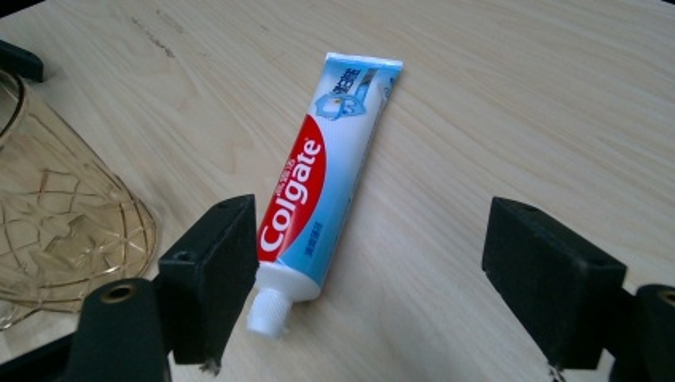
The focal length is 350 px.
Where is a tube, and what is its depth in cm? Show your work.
Location: (325, 182)
Endpoints: (280, 179), (350, 205)
Apparent size = √((350 - 280)² + (205 - 179)²) = 75 px
Real size ≈ 3.9 cm
Depth = focal length × real size / apparent size = 350 × 3.9 / 75 = 18.2 cm
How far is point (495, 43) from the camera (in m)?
0.279
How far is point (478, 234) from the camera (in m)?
0.190
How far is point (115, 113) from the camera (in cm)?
26.6
